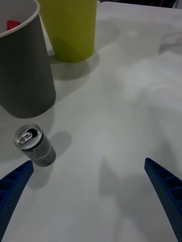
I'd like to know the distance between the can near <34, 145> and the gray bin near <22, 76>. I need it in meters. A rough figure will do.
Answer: 0.15 m.
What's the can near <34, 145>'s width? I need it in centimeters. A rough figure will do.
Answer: 5 cm.
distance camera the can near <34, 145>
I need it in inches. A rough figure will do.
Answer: 10 in.
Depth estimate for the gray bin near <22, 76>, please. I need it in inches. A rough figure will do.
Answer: 12 in.
